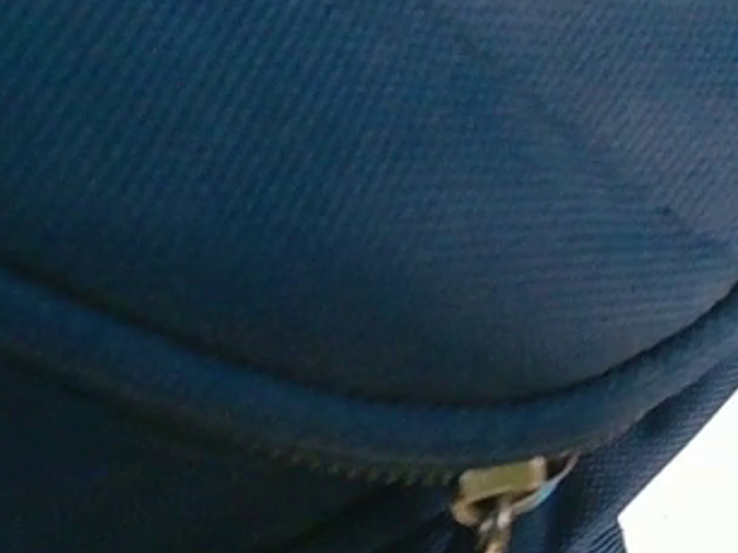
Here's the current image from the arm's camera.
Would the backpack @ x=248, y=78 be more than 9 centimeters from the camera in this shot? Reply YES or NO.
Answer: NO
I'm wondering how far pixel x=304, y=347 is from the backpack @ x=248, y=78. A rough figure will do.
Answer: 2 centimeters
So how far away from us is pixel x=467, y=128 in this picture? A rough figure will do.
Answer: 6 centimeters
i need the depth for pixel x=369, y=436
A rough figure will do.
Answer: 7 centimeters
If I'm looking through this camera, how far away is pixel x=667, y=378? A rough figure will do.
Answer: 8 centimeters
